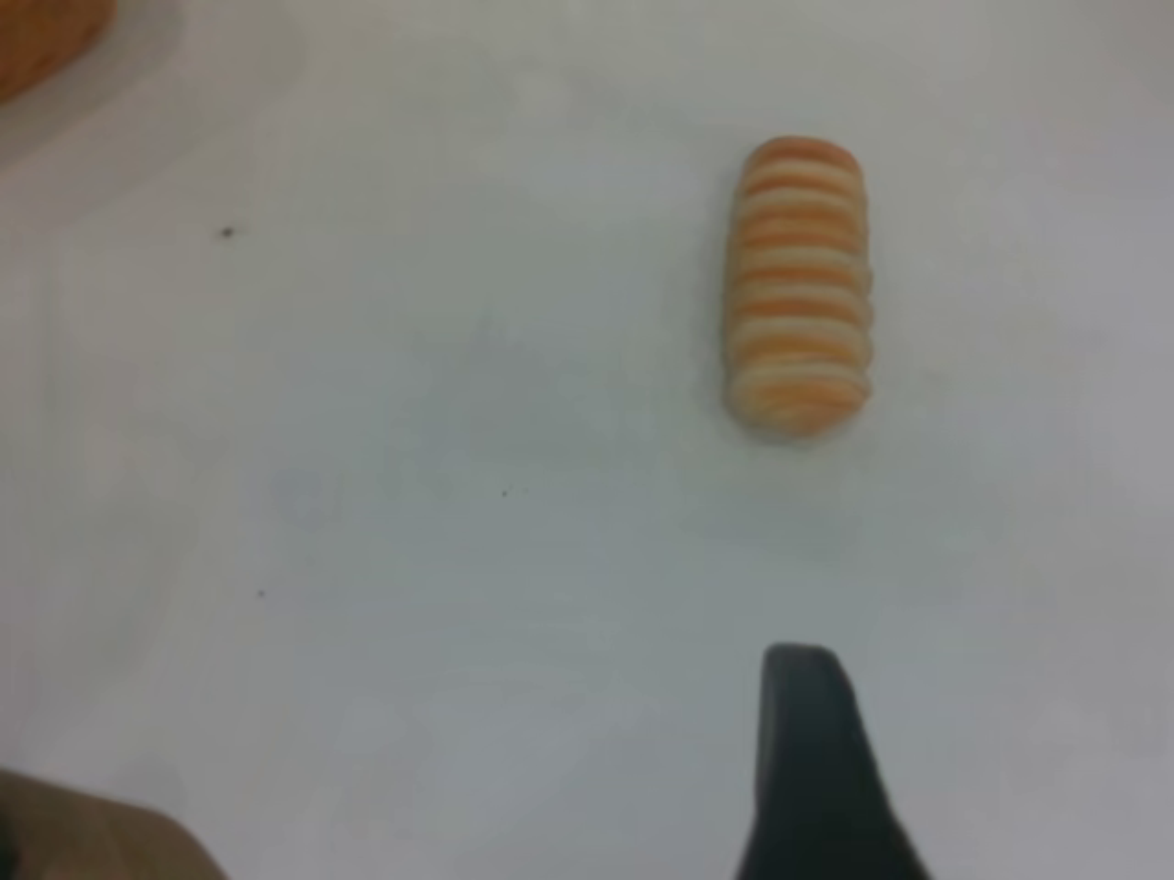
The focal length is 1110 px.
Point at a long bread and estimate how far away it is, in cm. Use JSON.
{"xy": [798, 285], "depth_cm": 46.8}
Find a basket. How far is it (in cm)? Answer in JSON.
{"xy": [37, 37], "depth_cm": 50.4}
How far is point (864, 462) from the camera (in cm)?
48.0
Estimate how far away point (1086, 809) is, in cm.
42.8
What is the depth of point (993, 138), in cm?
55.7
